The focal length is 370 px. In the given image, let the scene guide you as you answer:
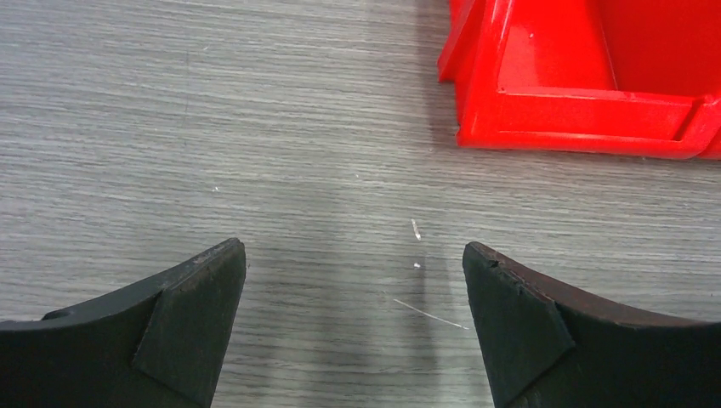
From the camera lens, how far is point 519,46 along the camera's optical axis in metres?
0.222

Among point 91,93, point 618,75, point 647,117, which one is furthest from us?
point 618,75

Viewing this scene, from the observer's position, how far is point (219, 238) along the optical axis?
0.173m

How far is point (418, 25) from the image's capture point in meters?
0.222

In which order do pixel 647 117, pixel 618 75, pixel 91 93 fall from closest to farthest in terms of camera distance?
pixel 647 117
pixel 91 93
pixel 618 75

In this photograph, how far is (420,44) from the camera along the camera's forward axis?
218 millimetres

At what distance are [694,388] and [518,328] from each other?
0.048m

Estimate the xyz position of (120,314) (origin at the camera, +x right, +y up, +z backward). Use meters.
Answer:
(-0.049, -0.022, -0.074)

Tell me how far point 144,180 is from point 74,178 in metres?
0.033

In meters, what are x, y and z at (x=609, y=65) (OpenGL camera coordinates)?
(0.152, 0.086, -0.222)

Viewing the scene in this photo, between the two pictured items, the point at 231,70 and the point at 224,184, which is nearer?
the point at 224,184

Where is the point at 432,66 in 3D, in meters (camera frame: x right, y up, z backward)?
(0.042, 0.082, -0.214)

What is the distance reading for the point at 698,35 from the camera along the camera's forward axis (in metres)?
0.170

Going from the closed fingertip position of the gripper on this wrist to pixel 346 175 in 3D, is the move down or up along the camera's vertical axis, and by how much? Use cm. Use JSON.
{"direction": "up", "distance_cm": 3.4}

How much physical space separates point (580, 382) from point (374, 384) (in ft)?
0.341

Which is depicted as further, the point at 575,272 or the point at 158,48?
the point at 158,48

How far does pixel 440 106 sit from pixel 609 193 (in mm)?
102

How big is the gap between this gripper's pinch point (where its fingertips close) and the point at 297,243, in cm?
3.8

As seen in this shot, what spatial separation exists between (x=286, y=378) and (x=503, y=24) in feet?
0.560

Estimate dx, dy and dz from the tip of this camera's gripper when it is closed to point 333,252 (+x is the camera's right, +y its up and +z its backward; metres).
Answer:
(-0.010, -0.004, -0.026)

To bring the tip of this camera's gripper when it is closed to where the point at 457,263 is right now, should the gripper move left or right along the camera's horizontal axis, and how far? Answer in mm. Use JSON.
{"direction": "right", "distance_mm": 50}

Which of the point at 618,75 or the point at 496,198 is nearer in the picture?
the point at 496,198

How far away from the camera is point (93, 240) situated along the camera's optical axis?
0.552 ft

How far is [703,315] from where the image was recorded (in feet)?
0.591

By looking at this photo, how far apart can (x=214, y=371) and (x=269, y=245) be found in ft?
0.217

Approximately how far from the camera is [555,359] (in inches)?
3.17

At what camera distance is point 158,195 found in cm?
17.7
